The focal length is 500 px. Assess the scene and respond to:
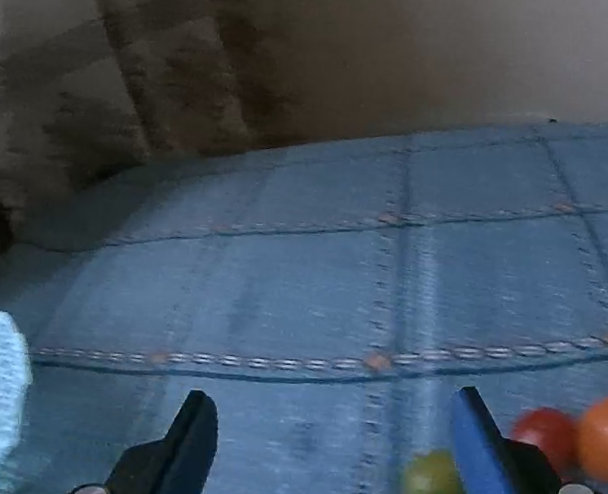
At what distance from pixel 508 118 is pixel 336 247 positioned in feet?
2.912

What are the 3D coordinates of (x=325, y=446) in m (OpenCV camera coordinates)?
(0.009, 0.090, 0.216)

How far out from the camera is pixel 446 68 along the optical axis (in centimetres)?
103.0

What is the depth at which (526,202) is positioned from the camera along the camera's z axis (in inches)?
13.27

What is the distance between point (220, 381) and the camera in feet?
0.849

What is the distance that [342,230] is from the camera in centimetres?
35.6

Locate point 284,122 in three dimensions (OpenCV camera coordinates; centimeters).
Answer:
(-4.9, -29.4, 116.4)

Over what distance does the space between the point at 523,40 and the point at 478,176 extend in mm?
763

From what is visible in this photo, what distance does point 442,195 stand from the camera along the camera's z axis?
1.207 feet

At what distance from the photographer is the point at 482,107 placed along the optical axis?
105.5cm

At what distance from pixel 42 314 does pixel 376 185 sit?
0.920 feet

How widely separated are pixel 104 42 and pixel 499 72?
32.30 inches

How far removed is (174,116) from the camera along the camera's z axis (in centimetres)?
73.3

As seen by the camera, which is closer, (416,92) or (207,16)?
(207,16)

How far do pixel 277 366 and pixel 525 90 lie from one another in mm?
989

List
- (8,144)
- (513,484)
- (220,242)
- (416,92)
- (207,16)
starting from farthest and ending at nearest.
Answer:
(416,92) → (207,16) → (8,144) → (220,242) → (513,484)

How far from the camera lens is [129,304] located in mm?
330

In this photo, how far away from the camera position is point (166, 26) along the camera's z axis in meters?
0.679

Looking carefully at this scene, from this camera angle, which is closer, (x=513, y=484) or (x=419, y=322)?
(x=513, y=484)

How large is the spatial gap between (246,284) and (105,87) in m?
0.397

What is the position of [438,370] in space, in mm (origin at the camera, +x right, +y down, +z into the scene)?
(66, 61, 236)

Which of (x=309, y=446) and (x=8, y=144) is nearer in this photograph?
(x=309, y=446)

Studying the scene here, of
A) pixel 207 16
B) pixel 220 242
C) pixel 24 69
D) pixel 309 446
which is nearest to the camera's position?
pixel 309 446
